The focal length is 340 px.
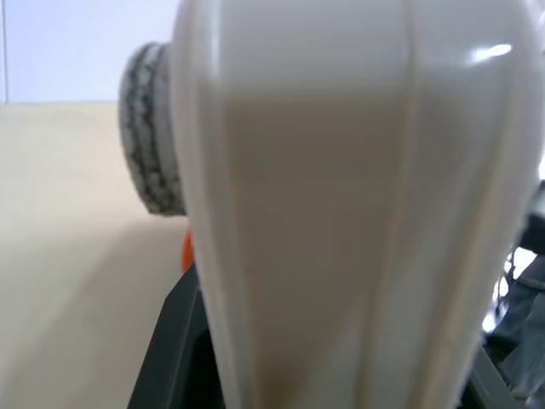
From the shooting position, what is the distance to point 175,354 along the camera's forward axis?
2.38 inches

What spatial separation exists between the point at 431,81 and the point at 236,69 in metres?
0.03

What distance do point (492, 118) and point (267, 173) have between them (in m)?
0.04

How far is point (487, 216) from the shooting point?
6.1cm

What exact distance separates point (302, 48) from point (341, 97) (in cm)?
1.0

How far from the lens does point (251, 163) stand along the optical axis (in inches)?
2.22

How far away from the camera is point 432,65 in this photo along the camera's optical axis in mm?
55

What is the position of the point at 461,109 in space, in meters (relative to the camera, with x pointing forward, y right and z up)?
(0.055, 0.031, 0.016)

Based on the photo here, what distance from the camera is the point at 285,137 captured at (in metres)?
0.06

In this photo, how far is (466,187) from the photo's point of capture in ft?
0.19

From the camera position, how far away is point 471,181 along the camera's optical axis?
5.8 cm

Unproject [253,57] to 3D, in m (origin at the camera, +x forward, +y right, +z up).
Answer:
(0.055, -0.003, 0.024)

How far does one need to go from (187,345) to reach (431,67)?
64 mm

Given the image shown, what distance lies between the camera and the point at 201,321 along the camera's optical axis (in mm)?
66

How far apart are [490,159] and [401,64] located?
2.3 cm

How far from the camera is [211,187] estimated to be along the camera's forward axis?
0.192 feet

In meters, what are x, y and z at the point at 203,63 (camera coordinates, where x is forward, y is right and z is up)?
(0.054, -0.011, 0.023)
